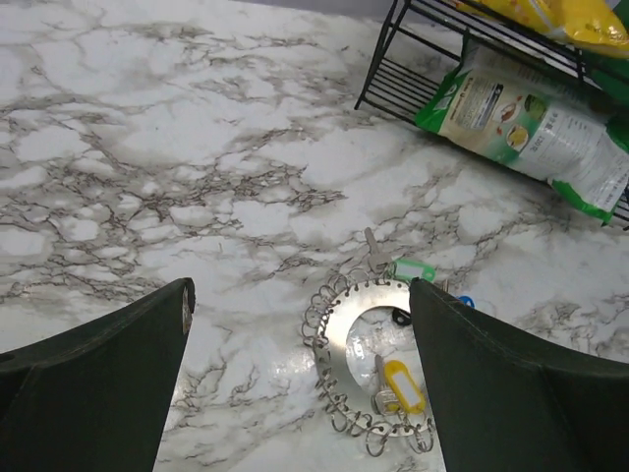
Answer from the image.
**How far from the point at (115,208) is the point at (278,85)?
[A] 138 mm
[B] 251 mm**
[B]

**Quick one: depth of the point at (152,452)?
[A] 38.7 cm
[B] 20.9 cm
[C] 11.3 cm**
[C]

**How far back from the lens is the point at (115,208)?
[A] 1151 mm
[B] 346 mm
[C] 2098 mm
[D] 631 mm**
[B]

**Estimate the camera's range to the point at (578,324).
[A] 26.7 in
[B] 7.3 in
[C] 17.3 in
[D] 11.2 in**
[C]

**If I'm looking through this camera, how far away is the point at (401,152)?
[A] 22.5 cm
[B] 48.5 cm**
[B]

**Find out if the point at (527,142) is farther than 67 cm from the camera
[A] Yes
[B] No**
[B]

